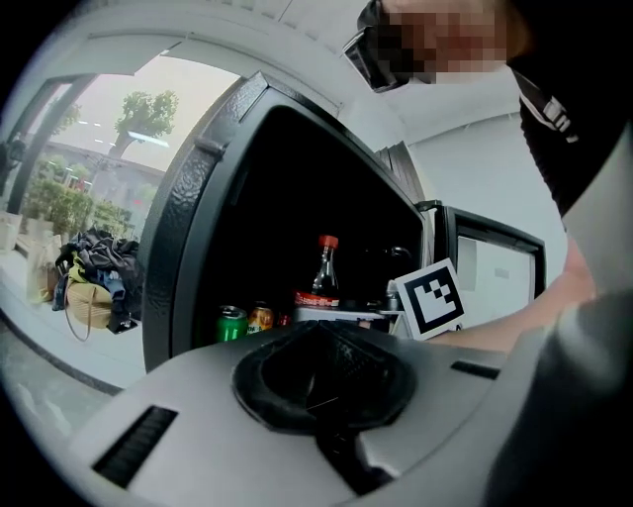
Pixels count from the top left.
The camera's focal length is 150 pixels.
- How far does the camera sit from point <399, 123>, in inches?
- Approx. 54.8 inches
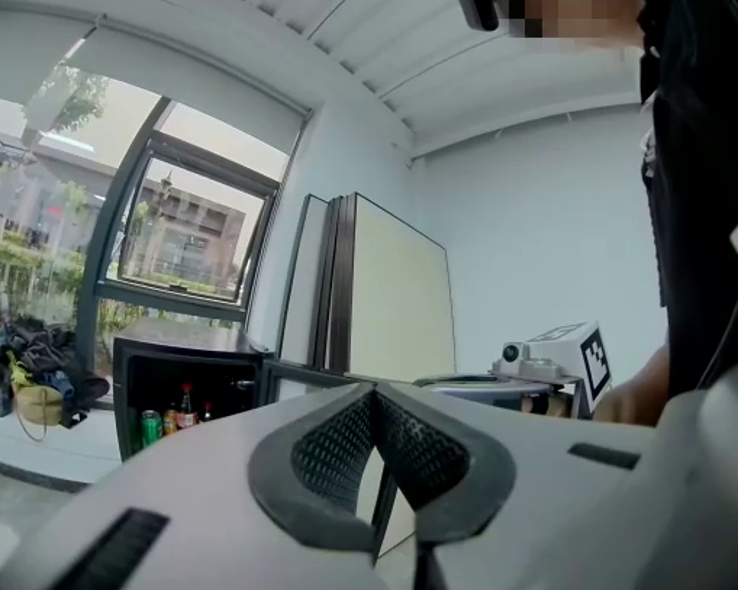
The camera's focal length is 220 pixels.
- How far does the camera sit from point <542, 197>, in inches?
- Approx. 43.1 inches
